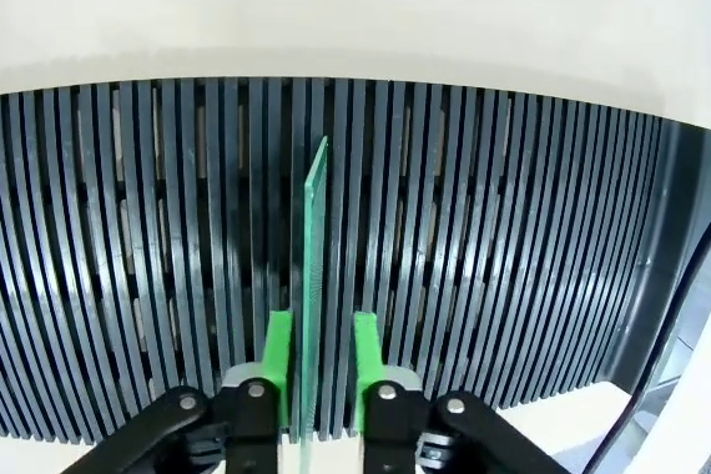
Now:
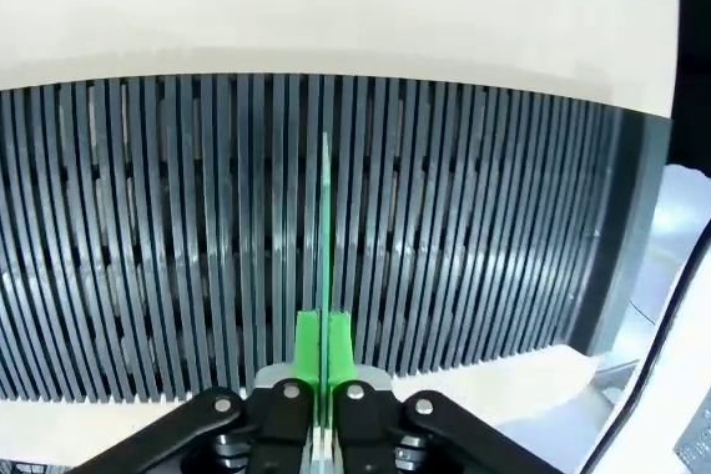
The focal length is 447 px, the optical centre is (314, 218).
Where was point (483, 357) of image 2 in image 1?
[523, 398]
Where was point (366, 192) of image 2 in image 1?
[401, 218]
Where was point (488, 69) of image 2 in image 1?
[538, 75]
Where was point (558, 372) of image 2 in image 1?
[598, 410]
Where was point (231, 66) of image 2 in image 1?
[237, 70]
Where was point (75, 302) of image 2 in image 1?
[64, 337]
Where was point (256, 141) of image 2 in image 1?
[271, 158]
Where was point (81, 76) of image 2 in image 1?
[66, 81]
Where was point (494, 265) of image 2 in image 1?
[542, 298]
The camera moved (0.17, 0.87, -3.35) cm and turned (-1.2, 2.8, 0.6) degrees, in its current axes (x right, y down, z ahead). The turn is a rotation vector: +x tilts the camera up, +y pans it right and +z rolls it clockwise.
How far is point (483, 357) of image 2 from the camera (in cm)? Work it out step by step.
Same point in image 1: (523, 398)
Lens distortion: too large to triangulate
Estimated depth ≈ 28.0 cm
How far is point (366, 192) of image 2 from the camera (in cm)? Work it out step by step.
Same point in image 1: (401, 218)
Lens distortion: small
Without the rotation = (401, 218) rotated by (1.2, -2.8, -0.6) degrees = (378, 208)
Shift in y = 208 − 192 = 16 px
Pixels from centre = 208 − 218 = -10 px
Depth = (focal length × move down − pixels from centre × move ahead) / shift = (447 × 0.87 − (-10) × (-3.35)) / 16 = (388.89 − 33.5) / 16 = 355.39 / 16 = 22.2 cm
